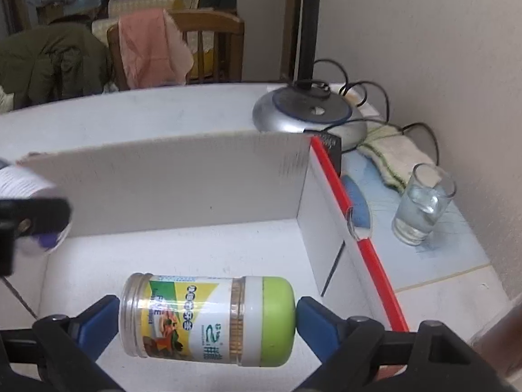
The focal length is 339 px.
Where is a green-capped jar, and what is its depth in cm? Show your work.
Location: (209, 321)
Edge pixels: (206, 362), (208, 278)
Span in the image = √((208 − 206)² + (362 − 278)²) = 84 px
True span ≈ 3.5 cm
Depth = focal length × true span / span in the image = 339 × 3.5 / 84 = 14.1 cm
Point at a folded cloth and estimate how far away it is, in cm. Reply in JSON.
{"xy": [389, 149], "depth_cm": 42.7}
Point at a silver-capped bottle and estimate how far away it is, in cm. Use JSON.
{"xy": [10, 183], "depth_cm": 15.5}
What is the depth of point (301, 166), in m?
0.304
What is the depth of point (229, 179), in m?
0.312
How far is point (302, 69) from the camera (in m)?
0.480
